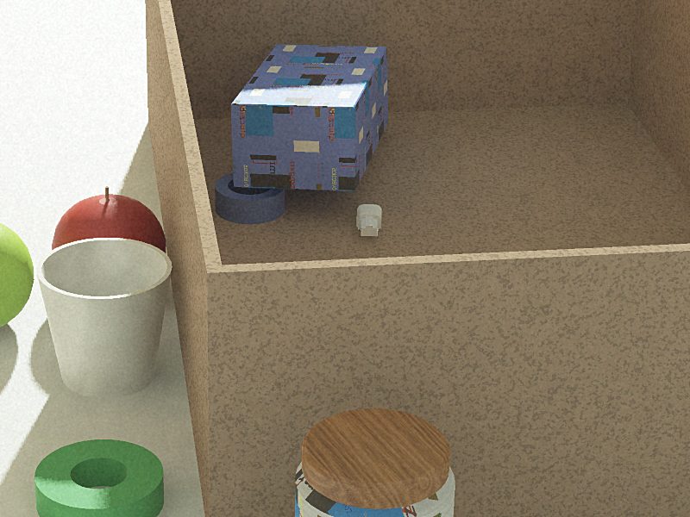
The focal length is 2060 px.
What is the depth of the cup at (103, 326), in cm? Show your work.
Actual span ≈ 10.1 cm
Edges: (103, 238), (103, 397)
Span in the image = 397 - 238 = 159 px
Depth = focal length · actual span / span in the image = 2060 · 10.1 / 159 = 130.9 cm
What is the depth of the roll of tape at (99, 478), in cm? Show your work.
Actual span ≈ 7.1 cm
Edges: (34, 478), (163, 478)
Span in the image = 163 - 34 = 129 px
Depth = focal length · actual span / span in the image = 2060 · 7.1 / 129 = 113.4 cm
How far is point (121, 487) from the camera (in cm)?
113.3
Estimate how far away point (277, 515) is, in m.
1.108
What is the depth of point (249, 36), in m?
1.613
